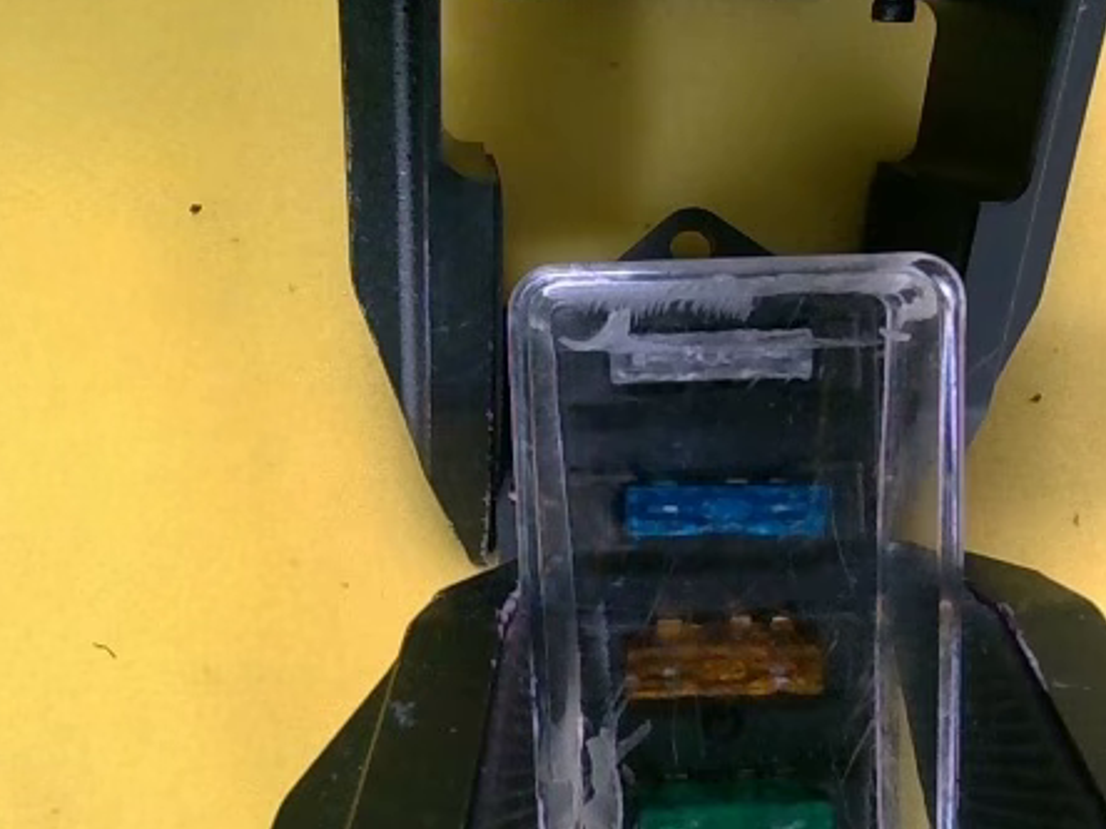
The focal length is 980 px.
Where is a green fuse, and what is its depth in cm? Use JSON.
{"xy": [696, 822], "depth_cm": 8.9}
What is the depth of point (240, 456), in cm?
12.1
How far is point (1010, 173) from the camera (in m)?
0.102
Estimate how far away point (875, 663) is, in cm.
9.1
